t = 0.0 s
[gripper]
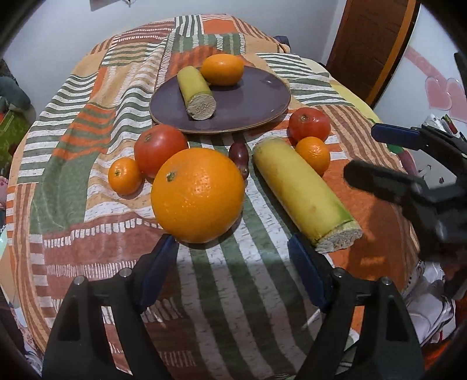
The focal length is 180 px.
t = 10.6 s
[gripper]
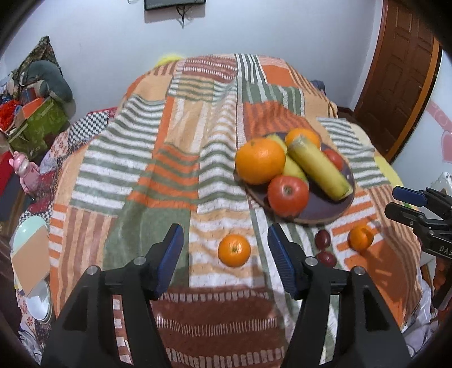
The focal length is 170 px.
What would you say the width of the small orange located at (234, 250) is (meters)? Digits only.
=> 0.034
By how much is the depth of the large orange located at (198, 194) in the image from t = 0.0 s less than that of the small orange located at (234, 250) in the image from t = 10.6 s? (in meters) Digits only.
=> 0.063
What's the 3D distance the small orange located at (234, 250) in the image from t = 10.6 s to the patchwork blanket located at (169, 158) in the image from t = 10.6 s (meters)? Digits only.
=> 0.171
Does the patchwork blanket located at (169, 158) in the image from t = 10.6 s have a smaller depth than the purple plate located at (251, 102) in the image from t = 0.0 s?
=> Nope.
